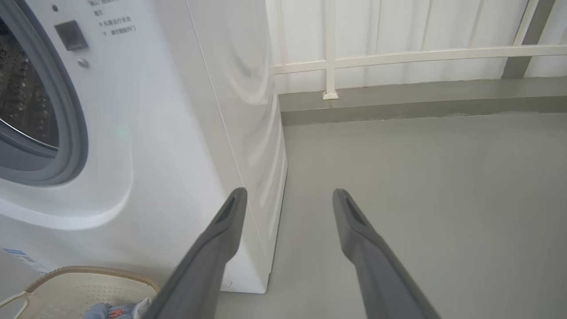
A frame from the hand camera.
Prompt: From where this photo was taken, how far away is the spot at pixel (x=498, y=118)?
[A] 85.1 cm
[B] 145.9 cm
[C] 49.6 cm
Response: A

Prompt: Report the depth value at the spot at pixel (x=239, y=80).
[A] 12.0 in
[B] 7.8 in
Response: A

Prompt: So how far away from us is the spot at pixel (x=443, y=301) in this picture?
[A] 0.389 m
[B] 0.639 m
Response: A

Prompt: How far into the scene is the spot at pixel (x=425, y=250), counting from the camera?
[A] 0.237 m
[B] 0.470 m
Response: B

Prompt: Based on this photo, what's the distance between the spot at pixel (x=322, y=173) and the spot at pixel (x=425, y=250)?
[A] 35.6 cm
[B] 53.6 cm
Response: A

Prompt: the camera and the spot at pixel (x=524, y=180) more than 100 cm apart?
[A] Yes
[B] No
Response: B

